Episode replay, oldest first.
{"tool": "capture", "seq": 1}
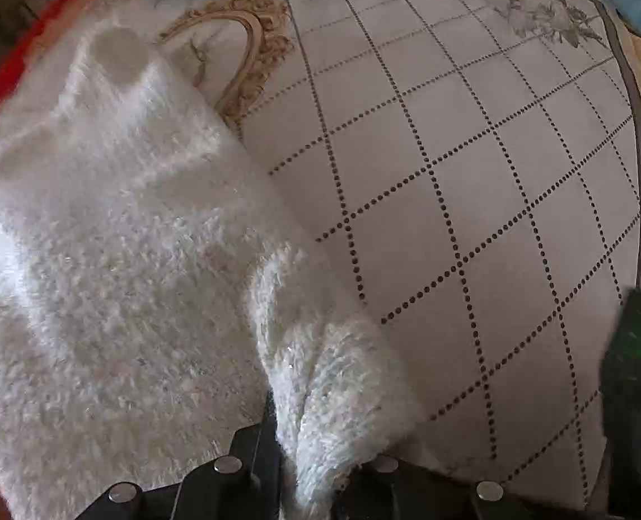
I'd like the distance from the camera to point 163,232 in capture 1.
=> About 16.4 cm from the camera.
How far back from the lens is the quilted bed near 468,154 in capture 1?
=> Close to 20.6 cm.
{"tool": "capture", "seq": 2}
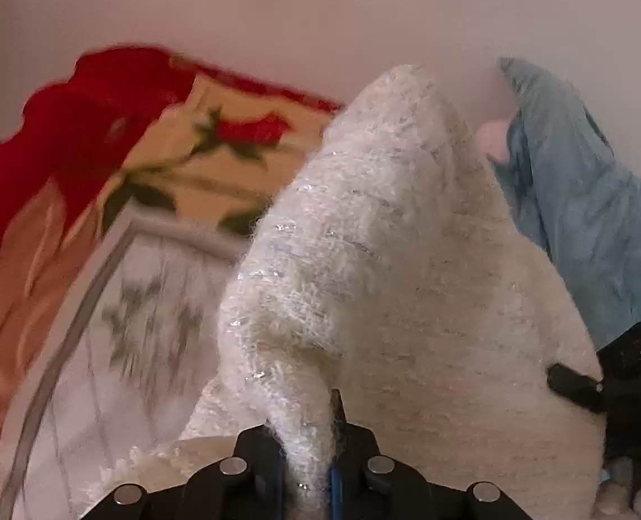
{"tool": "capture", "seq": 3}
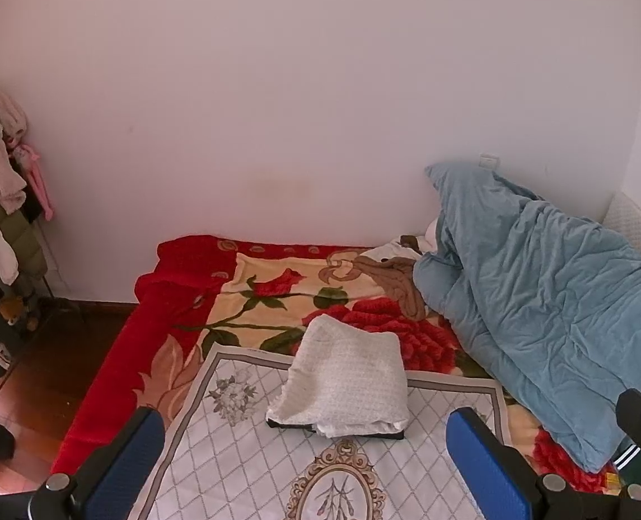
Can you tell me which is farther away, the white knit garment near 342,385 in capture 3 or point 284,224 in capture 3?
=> My answer is point 284,224 in capture 3.
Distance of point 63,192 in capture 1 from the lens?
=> Close to 19.0 cm.
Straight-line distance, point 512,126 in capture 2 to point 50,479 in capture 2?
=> Around 115.8 cm, point to point.
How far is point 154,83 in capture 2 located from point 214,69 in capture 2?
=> ~17.9 cm
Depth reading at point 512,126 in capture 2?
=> Somewhere near 77.4 cm.
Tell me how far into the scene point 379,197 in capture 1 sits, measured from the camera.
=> I'd say 20.5 cm.
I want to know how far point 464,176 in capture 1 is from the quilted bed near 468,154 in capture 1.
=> I get 1.9 cm.
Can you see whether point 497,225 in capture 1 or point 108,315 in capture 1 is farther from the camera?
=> That's point 497,225 in capture 1.
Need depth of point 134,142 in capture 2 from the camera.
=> I'd say 53.1 cm.
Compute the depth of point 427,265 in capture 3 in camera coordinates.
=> That's 121.5 cm.
